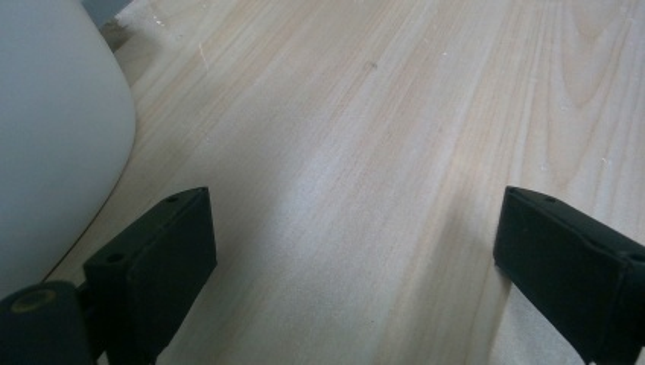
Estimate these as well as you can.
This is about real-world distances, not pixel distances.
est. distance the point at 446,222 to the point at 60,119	4.5 inches
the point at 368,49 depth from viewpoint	5.7 inches
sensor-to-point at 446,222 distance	4.2 inches
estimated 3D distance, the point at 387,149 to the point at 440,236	1.4 inches
